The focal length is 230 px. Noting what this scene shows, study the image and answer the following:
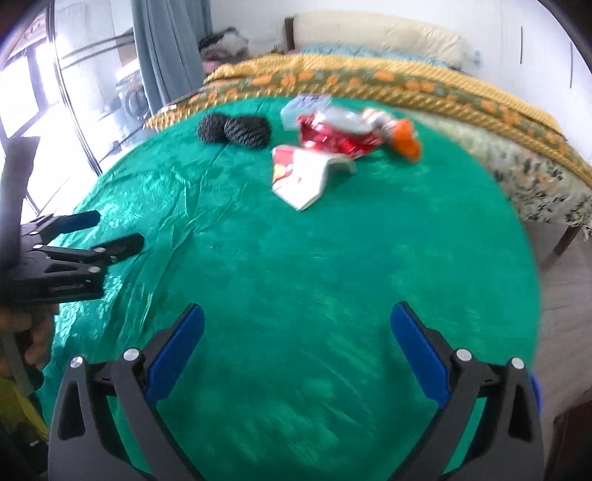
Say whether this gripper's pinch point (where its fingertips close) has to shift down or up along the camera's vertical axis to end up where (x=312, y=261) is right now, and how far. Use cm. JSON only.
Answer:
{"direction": "up", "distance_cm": 2.6}

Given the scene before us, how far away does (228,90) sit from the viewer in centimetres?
44.9

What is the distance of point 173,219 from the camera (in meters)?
0.193

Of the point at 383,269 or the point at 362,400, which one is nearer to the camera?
the point at 362,400

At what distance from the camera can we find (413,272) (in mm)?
136

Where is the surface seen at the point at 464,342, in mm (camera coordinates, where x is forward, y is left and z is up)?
(100, -102, -59)

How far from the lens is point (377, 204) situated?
7.10 inches

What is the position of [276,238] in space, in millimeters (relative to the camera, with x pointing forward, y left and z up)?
(166, 14, 4)

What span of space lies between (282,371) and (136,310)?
4.46 inches

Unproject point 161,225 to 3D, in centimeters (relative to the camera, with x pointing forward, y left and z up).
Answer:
(18.8, 12.6, 1.8)

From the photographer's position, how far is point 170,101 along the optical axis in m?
1.260

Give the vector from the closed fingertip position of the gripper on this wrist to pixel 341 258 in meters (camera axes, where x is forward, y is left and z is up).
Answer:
(0.020, -0.029, 0.027)

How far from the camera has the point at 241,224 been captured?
17.8 centimetres

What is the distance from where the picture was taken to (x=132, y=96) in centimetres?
156.5

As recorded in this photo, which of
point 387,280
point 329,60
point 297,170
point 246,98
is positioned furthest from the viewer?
point 329,60

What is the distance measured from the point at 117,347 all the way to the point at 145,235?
108 millimetres

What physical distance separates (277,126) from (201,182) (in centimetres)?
15.6

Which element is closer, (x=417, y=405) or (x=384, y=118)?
(x=417, y=405)

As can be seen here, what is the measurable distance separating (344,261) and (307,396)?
8.7 centimetres

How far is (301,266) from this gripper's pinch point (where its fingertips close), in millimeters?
29

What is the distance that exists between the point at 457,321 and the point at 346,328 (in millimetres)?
73

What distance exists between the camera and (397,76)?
388 mm

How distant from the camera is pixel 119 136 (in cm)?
184.4

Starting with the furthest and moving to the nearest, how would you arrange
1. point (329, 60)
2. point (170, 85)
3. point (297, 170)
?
point (170, 85) > point (329, 60) > point (297, 170)

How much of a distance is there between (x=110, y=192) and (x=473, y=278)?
1.481ft

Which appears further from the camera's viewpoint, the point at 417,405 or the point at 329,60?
the point at 329,60

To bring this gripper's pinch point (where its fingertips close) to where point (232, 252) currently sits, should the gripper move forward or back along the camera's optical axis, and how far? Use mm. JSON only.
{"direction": "forward", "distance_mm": 31}
